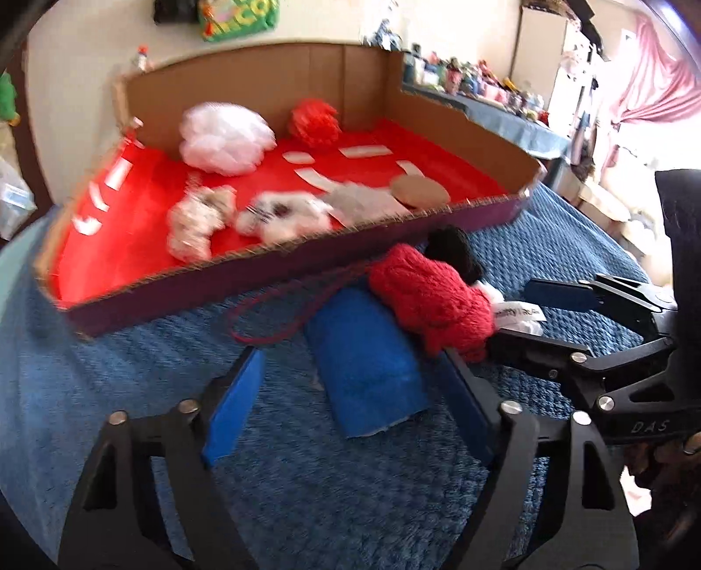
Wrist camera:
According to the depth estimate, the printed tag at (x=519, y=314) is 12 cm from the camera.
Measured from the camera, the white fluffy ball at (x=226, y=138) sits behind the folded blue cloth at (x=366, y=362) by 9 cm.
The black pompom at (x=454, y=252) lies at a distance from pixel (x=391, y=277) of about 5 cm.
